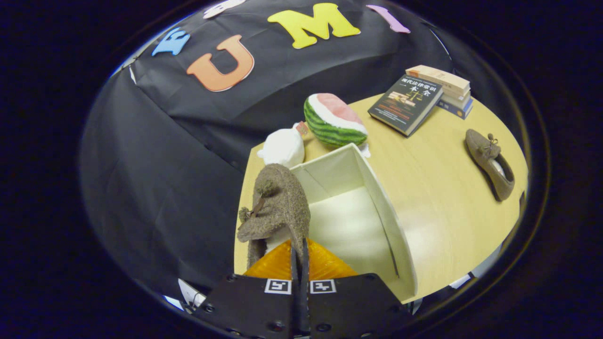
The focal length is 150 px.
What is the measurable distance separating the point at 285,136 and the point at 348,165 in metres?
0.244

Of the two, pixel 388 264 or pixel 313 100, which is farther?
pixel 313 100

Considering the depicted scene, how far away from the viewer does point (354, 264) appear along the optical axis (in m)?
0.238

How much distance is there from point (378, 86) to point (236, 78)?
681 mm

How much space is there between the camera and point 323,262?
9.2 centimetres

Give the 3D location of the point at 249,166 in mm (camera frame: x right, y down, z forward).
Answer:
(-265, -29, 686)

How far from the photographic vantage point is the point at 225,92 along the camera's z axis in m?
0.546

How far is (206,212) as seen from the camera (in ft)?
2.275

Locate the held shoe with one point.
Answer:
[278,207]

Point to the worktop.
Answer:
[438, 188]

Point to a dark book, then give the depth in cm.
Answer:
(405, 104), 35.6 cm

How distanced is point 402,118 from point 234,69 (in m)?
0.710

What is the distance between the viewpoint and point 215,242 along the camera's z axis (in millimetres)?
677

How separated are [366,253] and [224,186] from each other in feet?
2.802

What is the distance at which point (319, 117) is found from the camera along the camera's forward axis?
1.275 feet

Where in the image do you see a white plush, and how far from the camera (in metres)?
(282,147), 0.429 metres

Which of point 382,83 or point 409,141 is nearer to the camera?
point 409,141

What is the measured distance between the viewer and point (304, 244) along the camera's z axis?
120mm

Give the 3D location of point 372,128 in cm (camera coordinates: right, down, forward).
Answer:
(23.0, -17.3, 47.1)

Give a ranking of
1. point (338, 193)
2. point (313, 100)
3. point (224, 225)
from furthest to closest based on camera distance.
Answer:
point (224, 225)
point (313, 100)
point (338, 193)

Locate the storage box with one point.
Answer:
[377,197]

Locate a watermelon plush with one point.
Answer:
(334,120)

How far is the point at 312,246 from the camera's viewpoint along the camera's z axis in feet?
0.390
